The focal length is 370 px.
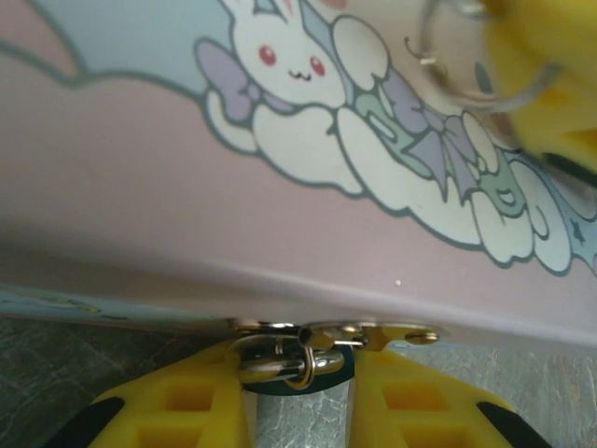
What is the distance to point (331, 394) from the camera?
0.117 m

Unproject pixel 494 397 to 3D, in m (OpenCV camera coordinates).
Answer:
(0.036, 0.031, 0.065)

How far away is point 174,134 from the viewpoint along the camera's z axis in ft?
0.146

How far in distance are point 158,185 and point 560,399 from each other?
0.250m

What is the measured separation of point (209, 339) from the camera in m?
0.098

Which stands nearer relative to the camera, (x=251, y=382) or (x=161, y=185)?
(x=161, y=185)

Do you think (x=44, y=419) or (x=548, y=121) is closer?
(x=548, y=121)

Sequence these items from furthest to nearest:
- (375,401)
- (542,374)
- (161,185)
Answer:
(542,374)
(375,401)
(161,185)

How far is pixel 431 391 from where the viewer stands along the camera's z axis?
0.070 meters

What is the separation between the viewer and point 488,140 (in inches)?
2.89

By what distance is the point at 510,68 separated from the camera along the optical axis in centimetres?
3.8

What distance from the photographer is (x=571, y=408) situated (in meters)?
0.206

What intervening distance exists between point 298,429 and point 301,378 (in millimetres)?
40

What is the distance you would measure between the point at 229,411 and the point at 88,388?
0.130 feet

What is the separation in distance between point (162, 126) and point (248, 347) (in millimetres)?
57

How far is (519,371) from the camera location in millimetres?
186

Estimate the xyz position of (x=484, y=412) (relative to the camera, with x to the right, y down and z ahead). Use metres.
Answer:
(0.031, 0.031, 0.060)
